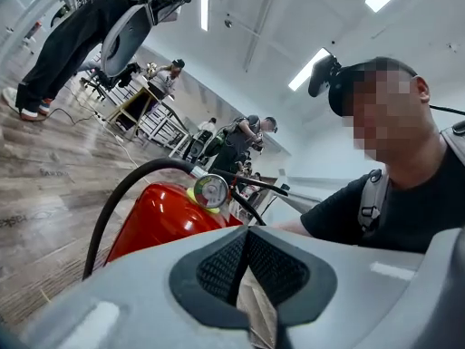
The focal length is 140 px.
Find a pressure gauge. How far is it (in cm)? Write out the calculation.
Location: (210, 189)
Endpoints: (211, 174), (211, 208)
Apparent size = 208 - 174 = 34 px
Actual size ~ 3.7 cm
Distance from the camera = focal length * actual size / apparent size = 140 * 3.7 / 34 = 15.2 cm
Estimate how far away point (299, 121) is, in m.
3.985
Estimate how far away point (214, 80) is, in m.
3.530
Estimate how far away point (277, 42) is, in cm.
239.5
